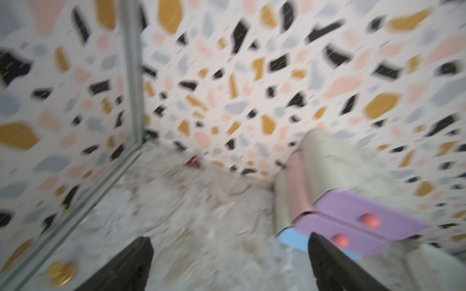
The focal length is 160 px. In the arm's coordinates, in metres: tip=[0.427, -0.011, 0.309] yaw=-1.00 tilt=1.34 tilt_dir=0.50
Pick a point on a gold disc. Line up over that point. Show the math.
Gold disc: pixel (60, 272)
Going straight down, the gripper lands: below the picture
Gap right in the picture ≈ -0.200 m
Gap up in the picture ≈ 0.040 m
Picture right, in the arm's axes = (cos(yaw), sin(yaw)) = (cos(-1.00), sin(-1.00)) = (0.540, -0.841)
Picture up, in the arm's axes = (-sin(yaw), cos(yaw)) = (0.841, 0.540)
Move = gap right × picture right + gap up × picture up = -0.200 × (0.540, -0.841) + 0.040 × (0.841, 0.540) = (-0.074, 0.190) m
Target = tip + move = (0.427, -0.011) + (-0.074, 0.190) = (0.353, 0.179) m
Distance to move = √((-0.074)² + 0.190²) = 0.204 m
Lined up already (within 0.02 m)? 0.204 ≥ 0.02, so no
